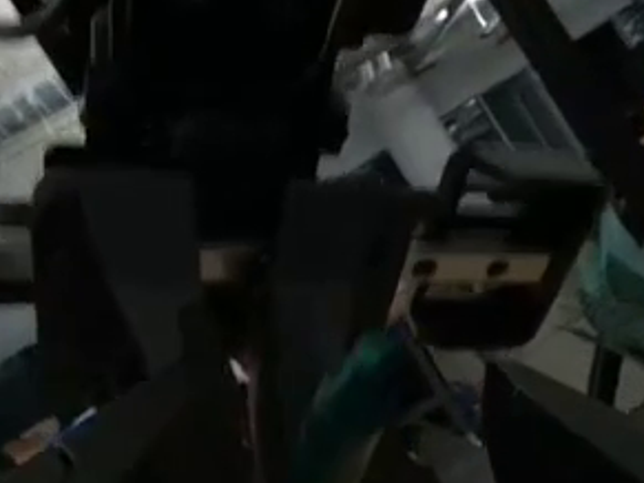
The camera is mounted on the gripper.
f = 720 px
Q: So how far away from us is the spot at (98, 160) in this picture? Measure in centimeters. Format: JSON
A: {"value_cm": 15.1}
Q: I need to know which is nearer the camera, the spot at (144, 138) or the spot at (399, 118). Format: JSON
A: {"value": "spot at (144, 138)"}
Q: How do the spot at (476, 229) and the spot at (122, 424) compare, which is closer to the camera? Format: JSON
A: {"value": "spot at (122, 424)"}
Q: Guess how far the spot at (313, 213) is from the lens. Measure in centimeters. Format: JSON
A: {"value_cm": 14.0}
